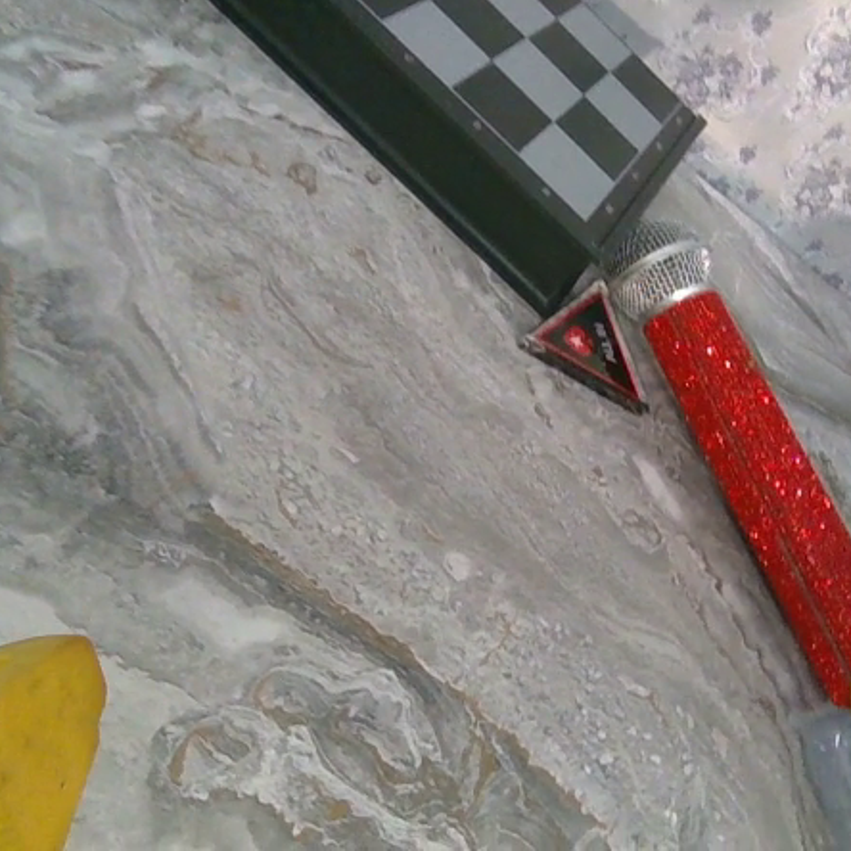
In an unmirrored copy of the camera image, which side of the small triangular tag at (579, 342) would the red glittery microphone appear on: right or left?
right
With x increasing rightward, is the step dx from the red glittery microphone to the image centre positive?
no
